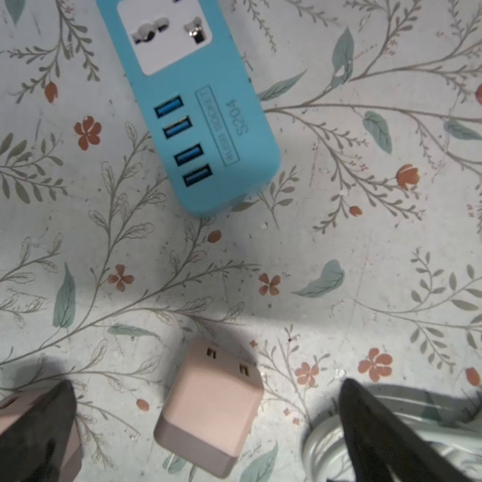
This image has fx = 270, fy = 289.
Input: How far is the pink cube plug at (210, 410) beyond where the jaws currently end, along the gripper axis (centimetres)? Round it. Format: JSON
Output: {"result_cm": 2}
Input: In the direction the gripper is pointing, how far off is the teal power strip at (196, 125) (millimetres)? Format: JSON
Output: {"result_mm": 67}
